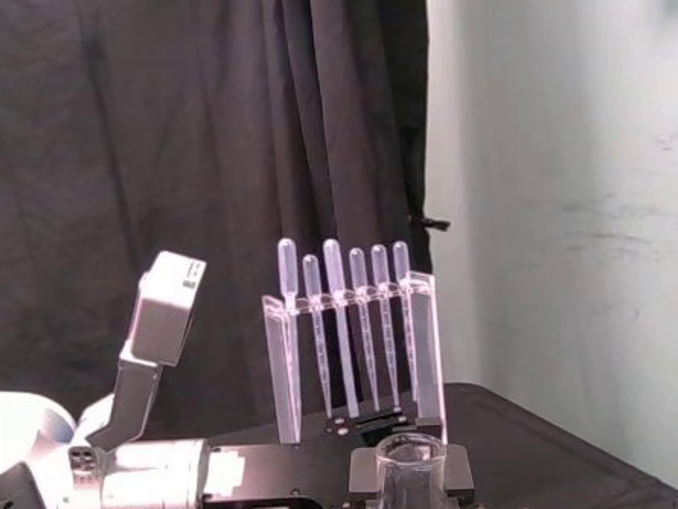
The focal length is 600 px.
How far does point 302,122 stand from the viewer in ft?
3.27

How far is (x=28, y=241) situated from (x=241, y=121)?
45.8cm

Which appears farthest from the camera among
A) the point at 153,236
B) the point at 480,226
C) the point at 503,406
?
the point at 480,226

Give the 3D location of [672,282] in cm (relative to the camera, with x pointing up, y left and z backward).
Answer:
(-4.0, -47.3, -82.3)

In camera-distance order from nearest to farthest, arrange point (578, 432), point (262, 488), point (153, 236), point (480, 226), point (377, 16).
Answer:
point (262, 488) → point (377, 16) → point (578, 432) → point (153, 236) → point (480, 226)

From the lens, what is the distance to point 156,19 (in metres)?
1.12

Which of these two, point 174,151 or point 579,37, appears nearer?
point 579,37

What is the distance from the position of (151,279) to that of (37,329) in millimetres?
1010

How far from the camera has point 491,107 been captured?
3.874ft

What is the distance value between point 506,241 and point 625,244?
331mm

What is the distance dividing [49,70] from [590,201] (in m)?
0.98

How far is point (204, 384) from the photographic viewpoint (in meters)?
1.21

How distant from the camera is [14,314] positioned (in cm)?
115.8

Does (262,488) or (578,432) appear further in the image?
(578,432)

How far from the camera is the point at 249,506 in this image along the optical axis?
347 millimetres

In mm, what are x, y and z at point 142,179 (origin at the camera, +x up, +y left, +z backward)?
(143, 372, -1156)

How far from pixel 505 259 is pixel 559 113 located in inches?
13.47

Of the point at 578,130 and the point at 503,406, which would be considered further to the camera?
the point at 578,130

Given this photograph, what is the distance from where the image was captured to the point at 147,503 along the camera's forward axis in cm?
34.0

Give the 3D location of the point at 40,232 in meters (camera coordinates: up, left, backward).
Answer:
(0.042, 0.558, -1.146)

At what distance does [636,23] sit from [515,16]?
0.29 metres

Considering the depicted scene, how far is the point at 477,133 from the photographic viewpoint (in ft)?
4.09

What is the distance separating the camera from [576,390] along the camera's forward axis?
107.1 cm
